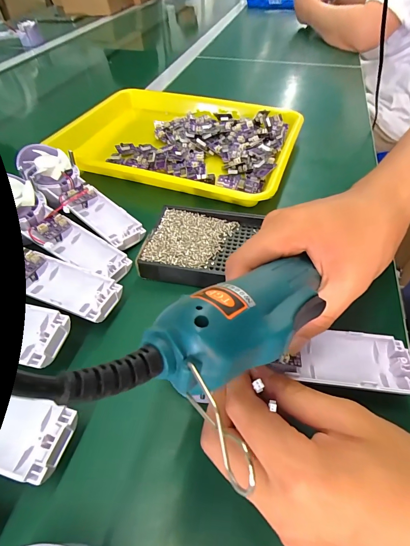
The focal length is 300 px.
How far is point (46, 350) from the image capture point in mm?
209

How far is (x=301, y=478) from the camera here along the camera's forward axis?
4.95 inches

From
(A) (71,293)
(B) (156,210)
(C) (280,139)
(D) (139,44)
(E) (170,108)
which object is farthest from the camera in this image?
(D) (139,44)

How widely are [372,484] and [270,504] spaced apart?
0.045 meters

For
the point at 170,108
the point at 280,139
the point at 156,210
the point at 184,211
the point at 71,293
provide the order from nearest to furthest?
1. the point at 71,293
2. the point at 184,211
3. the point at 156,210
4. the point at 280,139
5. the point at 170,108

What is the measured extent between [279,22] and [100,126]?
39.54 inches

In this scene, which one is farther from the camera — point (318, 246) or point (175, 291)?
point (175, 291)

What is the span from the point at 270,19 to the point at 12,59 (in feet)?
2.937

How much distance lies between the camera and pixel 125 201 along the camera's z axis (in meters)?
0.400

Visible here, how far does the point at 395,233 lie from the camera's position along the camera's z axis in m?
0.192

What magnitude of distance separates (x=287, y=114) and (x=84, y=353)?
0.449 m

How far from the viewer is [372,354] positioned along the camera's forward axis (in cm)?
22.1

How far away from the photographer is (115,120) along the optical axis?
0.524 metres

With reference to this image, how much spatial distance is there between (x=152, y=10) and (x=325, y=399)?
5.514ft

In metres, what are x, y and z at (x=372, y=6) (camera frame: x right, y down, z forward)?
(0.391, -0.623, 0.695)

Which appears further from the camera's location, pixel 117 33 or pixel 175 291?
pixel 117 33

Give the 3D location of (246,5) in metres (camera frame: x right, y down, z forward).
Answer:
(0.152, -0.983, 1.092)

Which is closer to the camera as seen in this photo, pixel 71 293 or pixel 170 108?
pixel 71 293

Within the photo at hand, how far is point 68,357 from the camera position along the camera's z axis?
23.8 centimetres

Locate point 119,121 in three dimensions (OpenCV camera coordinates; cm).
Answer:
(-15.3, -27.2, 53.1)

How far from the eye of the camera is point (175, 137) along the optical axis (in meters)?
0.451

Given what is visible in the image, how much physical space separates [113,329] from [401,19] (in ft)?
3.049

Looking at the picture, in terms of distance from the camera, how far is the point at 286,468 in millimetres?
131
